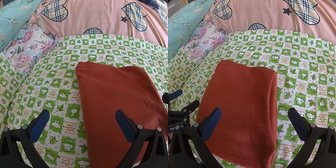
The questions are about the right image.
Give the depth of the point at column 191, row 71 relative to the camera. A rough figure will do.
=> 419 millimetres.
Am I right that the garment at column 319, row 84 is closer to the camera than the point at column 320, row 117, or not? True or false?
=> False.
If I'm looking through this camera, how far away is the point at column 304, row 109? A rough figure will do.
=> 180 millimetres.
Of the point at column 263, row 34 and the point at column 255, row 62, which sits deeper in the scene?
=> The point at column 263, row 34.
